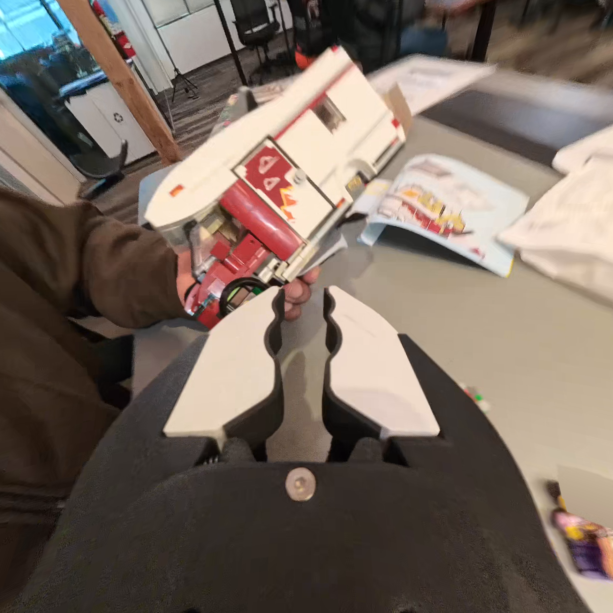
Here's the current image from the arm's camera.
Check whether the distance from the camera to the spot at (602, 45) is below 40 inches.
=> no
Could you estimate how far the spot at (82, 176) is from the camera?
=> 131.0 inches
Estimate, in the real 3D scene, the distance from the spot at (543, 117) to the spot at (375, 245).
=> 13.6 inches
Between the spot at (94, 403) and the spot at (339, 141), which is at greater depth?
=> the spot at (94, 403)
Could you work out the distance between the spot at (82, 176) and the spot at (602, 45)?
=> 217.3 inches
